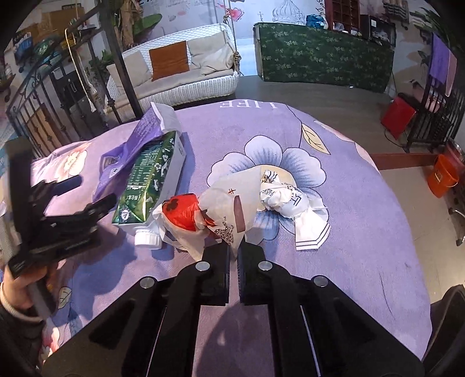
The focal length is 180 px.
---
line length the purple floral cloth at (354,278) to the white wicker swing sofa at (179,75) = 162.3 cm
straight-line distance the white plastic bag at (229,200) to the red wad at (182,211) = 3.6 cm
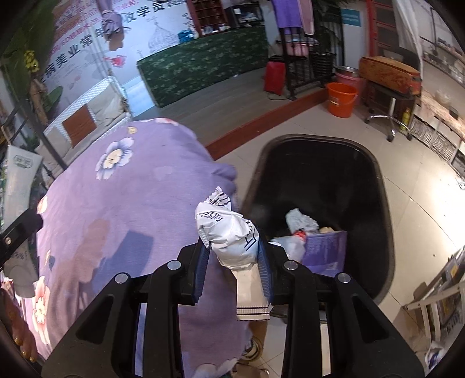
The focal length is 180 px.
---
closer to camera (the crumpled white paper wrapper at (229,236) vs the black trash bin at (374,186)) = The crumpled white paper wrapper
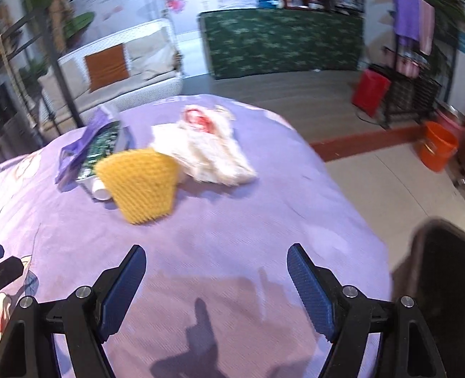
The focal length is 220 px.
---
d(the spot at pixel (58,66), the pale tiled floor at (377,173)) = 174.0 cm
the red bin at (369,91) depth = 128.8 cm
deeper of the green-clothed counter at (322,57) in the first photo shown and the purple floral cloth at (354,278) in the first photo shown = The green-clothed counter
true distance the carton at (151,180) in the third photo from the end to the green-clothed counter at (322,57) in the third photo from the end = 229.4 cm
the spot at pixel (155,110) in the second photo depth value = 211.8 cm
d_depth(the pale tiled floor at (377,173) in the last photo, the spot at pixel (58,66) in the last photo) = 55.0 cm
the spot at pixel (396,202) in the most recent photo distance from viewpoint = 97.2 cm
